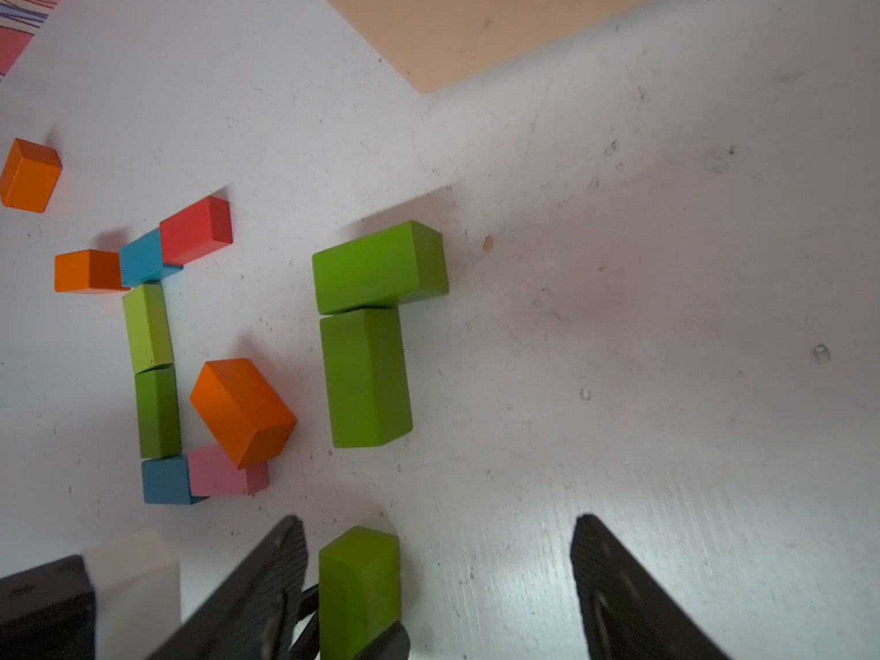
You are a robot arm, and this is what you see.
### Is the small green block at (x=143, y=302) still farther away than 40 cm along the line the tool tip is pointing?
No.

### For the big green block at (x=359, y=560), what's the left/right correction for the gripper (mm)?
41 mm to the left.

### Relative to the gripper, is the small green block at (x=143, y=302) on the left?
Yes.

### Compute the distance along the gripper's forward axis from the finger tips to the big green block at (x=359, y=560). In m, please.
Roughly 0.056 m.

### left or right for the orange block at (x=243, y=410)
Left.

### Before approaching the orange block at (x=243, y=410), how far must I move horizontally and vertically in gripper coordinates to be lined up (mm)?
117 mm to the left / 60 mm down.

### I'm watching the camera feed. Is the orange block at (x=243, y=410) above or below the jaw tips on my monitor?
Above.

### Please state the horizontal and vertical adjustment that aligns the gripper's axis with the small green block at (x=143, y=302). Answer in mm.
232 mm to the left / 38 mm down.

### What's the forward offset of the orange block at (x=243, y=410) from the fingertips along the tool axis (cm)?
Roughly 11.6 cm.

